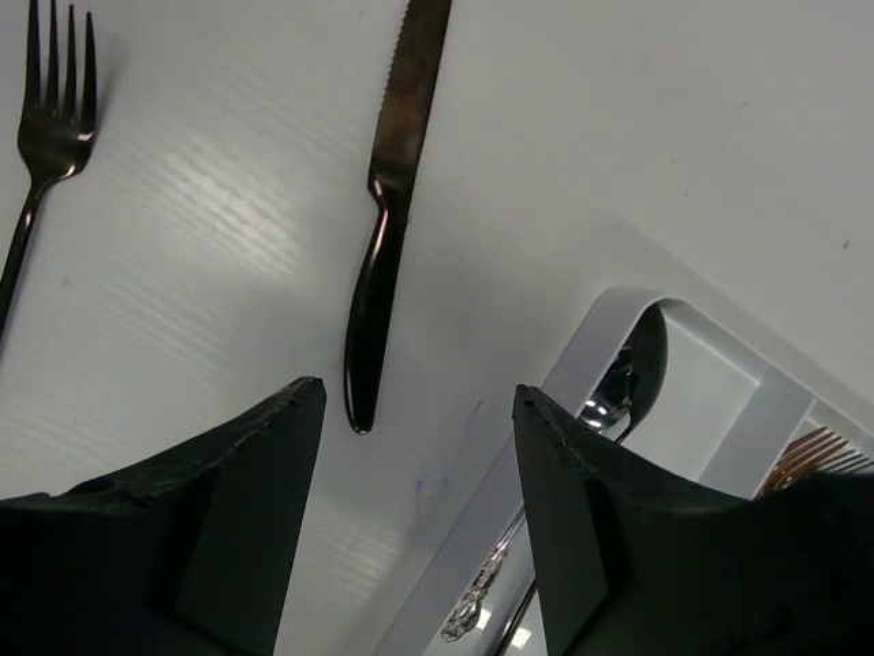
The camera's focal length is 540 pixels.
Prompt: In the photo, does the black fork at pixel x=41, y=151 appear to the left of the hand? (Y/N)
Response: Y

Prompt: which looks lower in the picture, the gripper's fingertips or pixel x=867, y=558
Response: pixel x=867, y=558

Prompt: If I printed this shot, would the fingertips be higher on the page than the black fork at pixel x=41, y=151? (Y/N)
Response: N

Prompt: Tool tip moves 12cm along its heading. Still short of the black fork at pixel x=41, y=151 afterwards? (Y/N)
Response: N

